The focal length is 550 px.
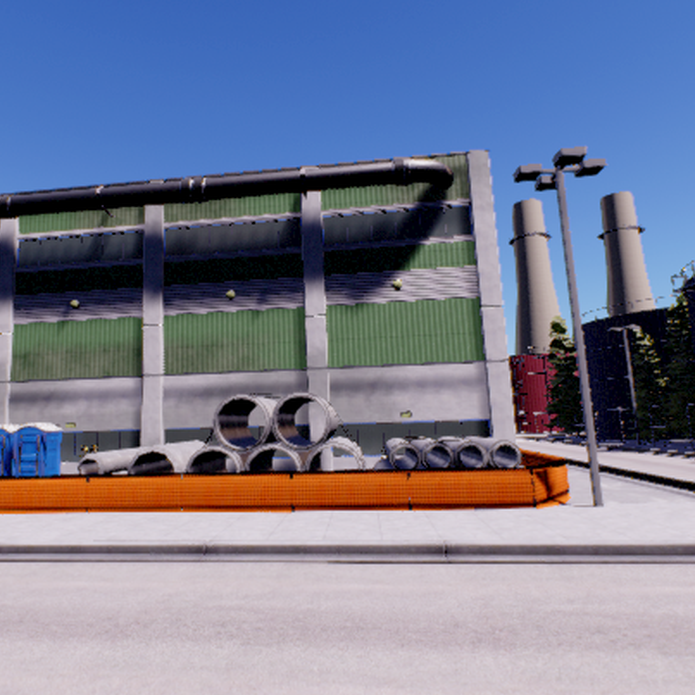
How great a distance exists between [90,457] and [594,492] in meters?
16.6

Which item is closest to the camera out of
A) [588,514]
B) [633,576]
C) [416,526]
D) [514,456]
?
[633,576]

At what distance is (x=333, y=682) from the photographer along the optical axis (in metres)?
6.15

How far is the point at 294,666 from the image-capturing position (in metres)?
6.51

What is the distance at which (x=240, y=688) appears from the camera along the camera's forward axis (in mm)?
5934

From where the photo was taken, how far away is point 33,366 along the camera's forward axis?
2613 cm

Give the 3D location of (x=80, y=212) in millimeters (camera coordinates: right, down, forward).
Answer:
(-14010, -7049, 27110)

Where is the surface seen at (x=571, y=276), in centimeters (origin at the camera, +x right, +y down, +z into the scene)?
(638, -210, 1685)

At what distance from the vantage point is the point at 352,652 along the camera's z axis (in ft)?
22.7

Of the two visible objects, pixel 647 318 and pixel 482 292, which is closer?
pixel 482 292

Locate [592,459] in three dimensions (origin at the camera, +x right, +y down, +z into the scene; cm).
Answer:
(659, 303, 1619)

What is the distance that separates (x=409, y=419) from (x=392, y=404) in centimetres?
102

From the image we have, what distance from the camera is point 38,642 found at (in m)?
7.06

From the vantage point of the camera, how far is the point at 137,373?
85.2ft

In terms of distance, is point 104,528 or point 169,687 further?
point 104,528

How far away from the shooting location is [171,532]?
13101mm

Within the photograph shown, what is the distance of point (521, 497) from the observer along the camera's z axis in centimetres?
1591

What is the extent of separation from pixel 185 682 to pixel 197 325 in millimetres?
21470

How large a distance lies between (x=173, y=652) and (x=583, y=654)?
493 centimetres

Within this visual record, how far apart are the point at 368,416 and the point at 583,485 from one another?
29.9ft

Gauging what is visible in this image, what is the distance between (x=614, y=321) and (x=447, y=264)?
39204 mm

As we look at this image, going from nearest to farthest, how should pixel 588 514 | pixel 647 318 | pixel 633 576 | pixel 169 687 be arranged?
pixel 169 687 < pixel 633 576 < pixel 588 514 < pixel 647 318
